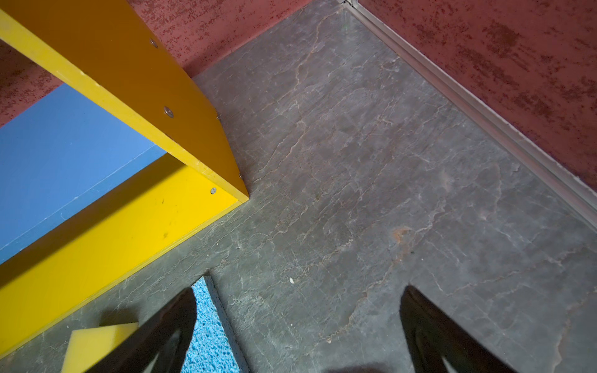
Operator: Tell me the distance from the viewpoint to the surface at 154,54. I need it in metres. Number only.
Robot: 0.238
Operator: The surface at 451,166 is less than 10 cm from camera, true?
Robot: no
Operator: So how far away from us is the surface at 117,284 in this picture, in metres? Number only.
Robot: 0.305
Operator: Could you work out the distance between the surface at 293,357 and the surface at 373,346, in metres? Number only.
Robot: 0.081
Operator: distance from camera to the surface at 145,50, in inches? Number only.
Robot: 8.6
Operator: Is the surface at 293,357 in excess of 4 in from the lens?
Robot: yes
